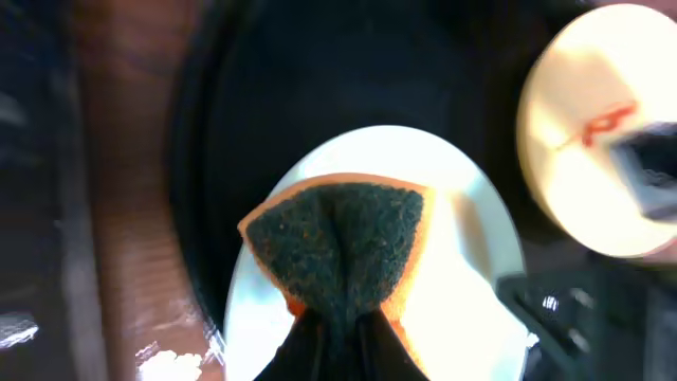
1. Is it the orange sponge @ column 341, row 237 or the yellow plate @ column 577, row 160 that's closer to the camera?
orange sponge
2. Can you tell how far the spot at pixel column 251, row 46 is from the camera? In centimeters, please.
18.2
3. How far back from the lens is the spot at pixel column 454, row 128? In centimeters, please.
23.8
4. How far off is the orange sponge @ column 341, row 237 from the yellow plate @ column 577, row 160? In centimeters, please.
26.7
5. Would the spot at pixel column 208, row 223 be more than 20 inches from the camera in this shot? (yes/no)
No.
